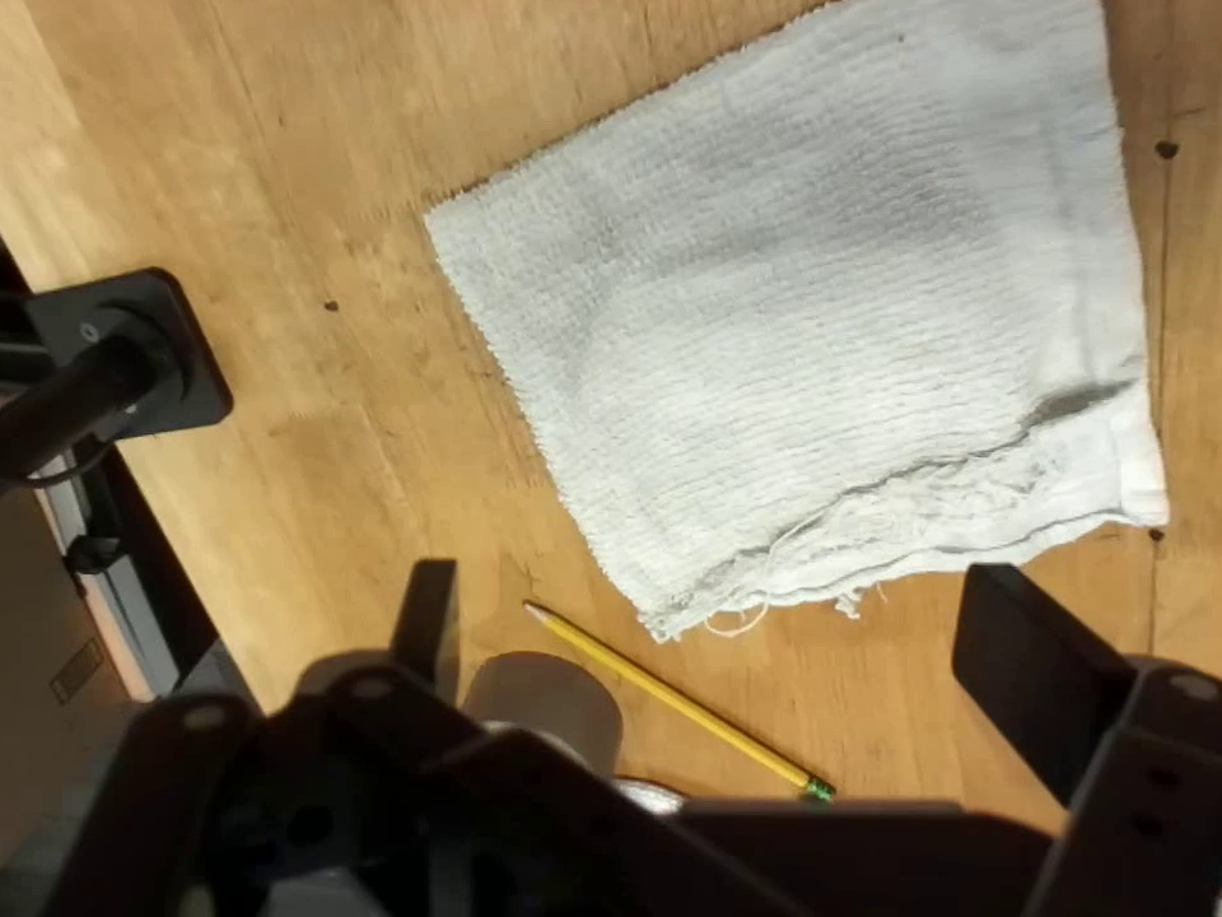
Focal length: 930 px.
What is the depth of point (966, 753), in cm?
43.3
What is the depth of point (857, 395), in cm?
34.3
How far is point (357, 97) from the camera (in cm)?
34.7
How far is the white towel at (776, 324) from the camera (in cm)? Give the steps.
True size ≈ 21.9 cm
Edge pixels: (517, 397), (1130, 225)
Size in pixels = √((1130 − 517)² + (397 − 225)²) = 637 px
Distance = focal length × true size ÷ size in pixels = 930 × 21.9 ÷ 637 = 32.0 cm
